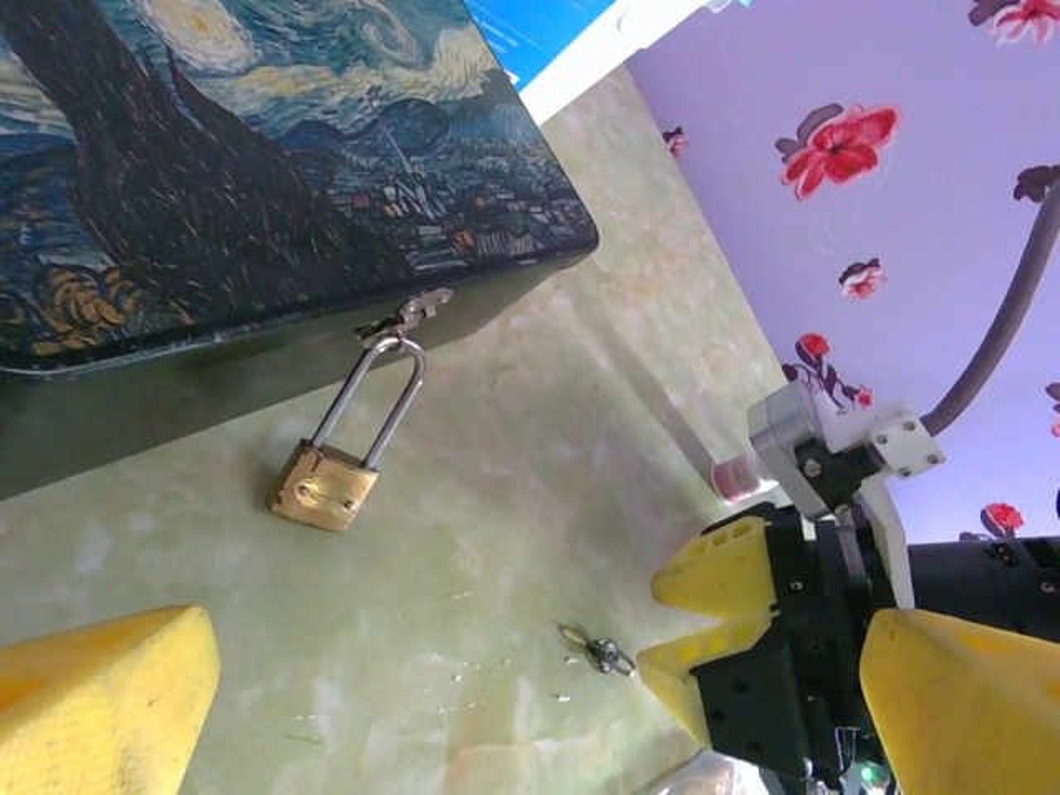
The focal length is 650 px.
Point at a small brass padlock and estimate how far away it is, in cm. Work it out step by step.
Location: (322, 489)
Edge pixels: (301, 522), (407, 340)
Size in the image = sqrt((407 - 301)**2 + (522 - 340)**2) = 211 px
Physical size ~ 7.1 cm
Distance from the camera = focal length * physical size / size in the image = 650 * 7.1 / 211 = 21.9 cm
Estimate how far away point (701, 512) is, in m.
0.430
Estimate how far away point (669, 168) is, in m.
0.689
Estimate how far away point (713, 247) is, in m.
0.676
